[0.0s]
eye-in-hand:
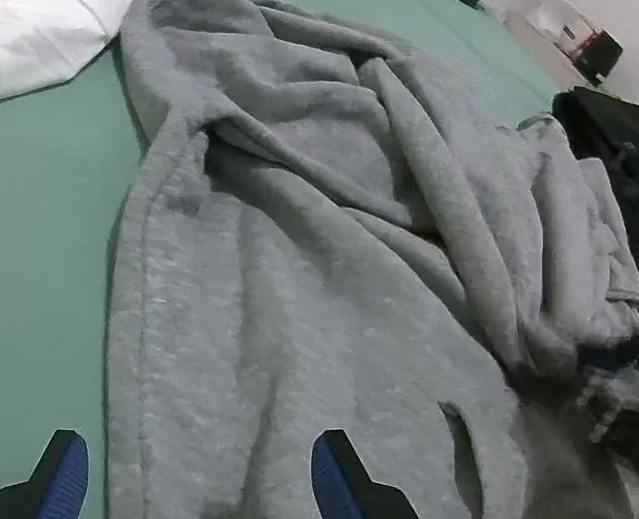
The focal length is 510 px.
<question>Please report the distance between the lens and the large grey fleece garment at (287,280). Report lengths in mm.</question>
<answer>216</answer>
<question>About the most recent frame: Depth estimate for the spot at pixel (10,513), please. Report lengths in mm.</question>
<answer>67</answer>
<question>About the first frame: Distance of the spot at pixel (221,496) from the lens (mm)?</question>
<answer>148</answer>
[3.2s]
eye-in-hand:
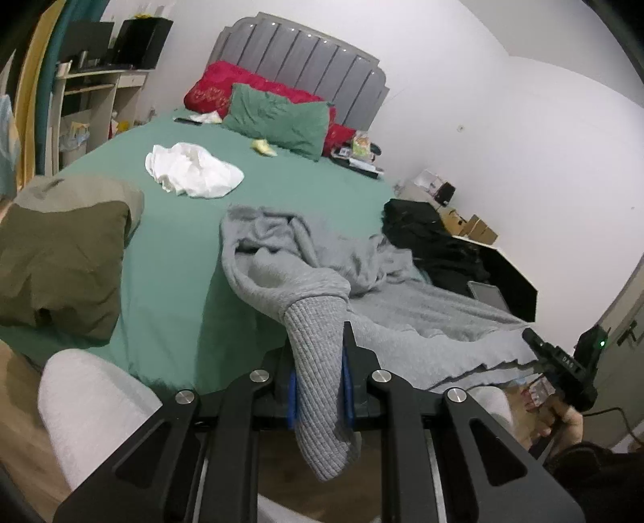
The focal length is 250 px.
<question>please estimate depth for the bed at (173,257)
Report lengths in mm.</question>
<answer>390</answer>
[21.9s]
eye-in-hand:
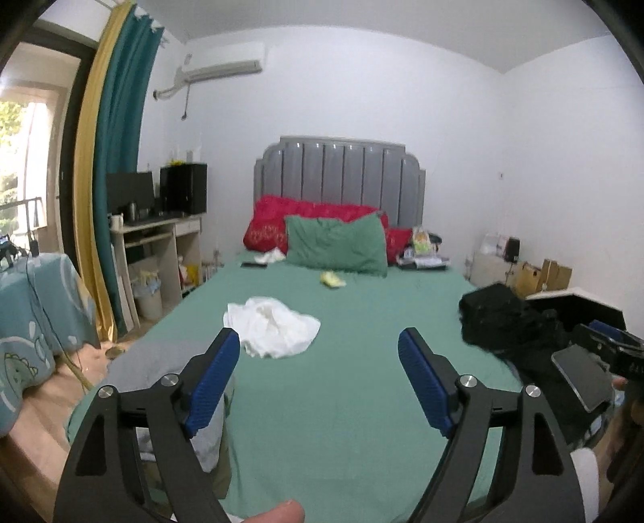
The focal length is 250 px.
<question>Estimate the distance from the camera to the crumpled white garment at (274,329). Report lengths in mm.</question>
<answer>727</answer>
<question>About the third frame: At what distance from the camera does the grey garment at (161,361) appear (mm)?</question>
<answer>371</answer>
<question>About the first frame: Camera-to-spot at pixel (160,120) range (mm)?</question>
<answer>235</answer>
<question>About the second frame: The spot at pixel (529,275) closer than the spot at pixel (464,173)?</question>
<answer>Yes</answer>
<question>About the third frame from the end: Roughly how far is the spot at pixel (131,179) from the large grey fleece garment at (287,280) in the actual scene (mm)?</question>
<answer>85</answer>
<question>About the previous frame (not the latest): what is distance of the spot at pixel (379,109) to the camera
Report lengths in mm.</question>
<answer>1773</answer>
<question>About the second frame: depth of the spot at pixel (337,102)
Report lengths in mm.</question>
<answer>1650</answer>
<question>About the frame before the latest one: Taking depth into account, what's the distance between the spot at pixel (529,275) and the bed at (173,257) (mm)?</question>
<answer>2122</answer>
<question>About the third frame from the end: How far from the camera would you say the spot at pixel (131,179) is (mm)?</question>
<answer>218</answer>
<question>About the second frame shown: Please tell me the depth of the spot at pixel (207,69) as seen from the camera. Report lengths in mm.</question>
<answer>1107</answer>
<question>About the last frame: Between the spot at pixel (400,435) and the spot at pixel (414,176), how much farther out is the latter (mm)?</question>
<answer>1466</answer>
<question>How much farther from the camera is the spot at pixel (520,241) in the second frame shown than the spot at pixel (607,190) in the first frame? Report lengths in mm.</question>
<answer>992</answer>
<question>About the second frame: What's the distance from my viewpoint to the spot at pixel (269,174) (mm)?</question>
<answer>874</answer>
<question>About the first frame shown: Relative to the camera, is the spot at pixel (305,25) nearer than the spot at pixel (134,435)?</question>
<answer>No</answer>
